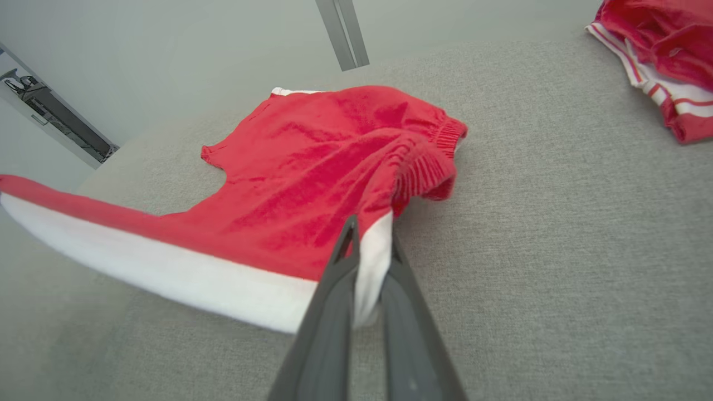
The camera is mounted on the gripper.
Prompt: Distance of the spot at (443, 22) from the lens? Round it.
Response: 61cm

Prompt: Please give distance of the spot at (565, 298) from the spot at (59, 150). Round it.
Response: 117cm

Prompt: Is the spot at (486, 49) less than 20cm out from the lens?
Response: No

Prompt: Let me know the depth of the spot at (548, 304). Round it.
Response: 15cm

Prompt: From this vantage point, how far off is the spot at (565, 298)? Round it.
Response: 15cm

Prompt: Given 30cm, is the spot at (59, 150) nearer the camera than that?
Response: No

